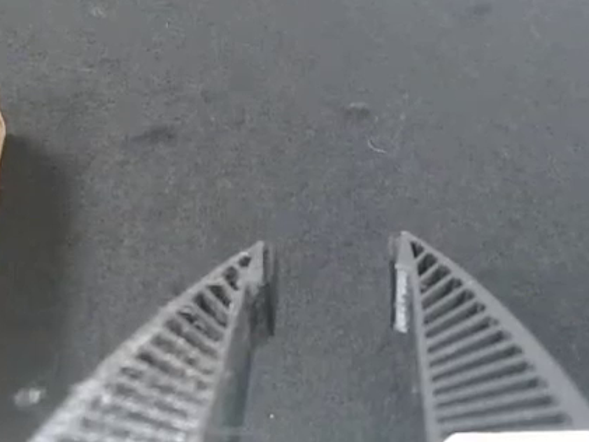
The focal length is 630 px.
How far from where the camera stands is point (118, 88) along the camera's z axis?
27.5 centimetres

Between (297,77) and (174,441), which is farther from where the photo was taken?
(297,77)

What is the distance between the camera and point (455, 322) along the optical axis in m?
0.108

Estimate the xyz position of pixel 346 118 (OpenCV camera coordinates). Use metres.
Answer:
(0.022, -0.044, 0.271)

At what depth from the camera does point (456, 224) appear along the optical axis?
9.55 inches

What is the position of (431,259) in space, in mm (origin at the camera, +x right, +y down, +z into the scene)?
(27, 8, 125)

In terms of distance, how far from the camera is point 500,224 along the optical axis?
0.798ft

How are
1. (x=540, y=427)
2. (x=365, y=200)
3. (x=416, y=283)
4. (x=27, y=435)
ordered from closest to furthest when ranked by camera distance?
(x=540, y=427) → (x=416, y=283) → (x=27, y=435) → (x=365, y=200)

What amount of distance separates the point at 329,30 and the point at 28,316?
184mm

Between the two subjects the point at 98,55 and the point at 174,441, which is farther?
the point at 98,55

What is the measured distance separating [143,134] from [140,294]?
72 millimetres

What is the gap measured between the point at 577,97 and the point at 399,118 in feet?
0.283

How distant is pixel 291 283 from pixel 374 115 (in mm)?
90

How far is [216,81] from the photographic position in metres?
0.281

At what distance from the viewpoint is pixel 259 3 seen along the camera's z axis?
31.3 cm

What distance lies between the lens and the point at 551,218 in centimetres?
24.5

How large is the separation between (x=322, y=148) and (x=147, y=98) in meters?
0.078

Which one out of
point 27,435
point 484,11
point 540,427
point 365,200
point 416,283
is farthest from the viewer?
point 484,11

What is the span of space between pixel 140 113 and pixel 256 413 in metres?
0.134

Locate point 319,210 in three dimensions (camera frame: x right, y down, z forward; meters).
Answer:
(0.010, -0.004, 0.244)

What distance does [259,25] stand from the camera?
11.94 inches

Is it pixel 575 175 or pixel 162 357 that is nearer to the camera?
pixel 162 357

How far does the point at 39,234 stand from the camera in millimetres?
233
